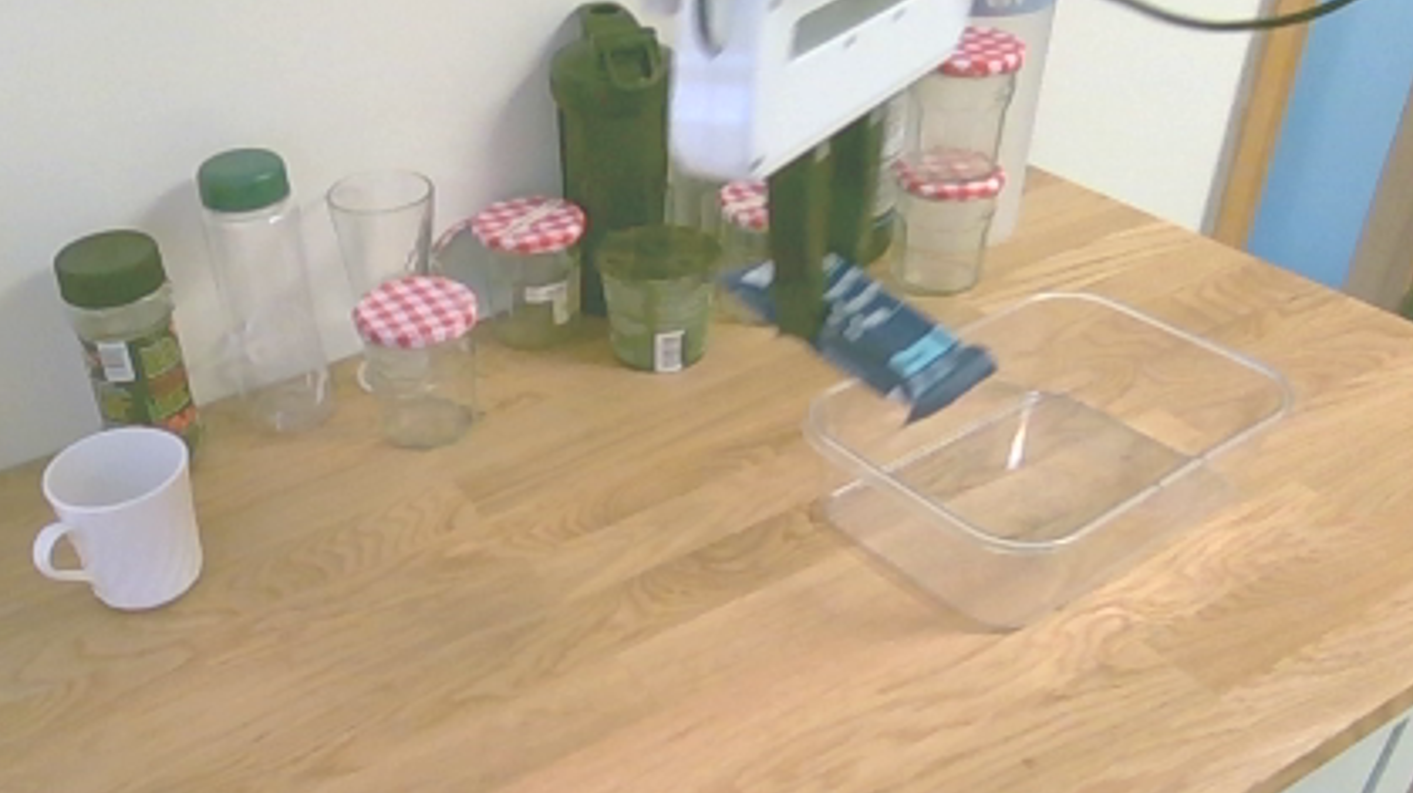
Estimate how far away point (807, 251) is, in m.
0.569
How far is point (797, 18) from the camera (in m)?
0.490
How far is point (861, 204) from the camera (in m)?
0.591
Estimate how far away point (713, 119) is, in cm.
48.3
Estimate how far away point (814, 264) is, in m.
0.571
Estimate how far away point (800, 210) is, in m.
0.558
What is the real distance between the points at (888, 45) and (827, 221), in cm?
7.4
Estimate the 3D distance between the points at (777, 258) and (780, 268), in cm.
0.5
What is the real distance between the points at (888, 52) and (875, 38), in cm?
1.6
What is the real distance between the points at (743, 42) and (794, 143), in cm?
5.7
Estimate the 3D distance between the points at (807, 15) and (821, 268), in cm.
11.6
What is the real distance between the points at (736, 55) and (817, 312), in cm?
14.9
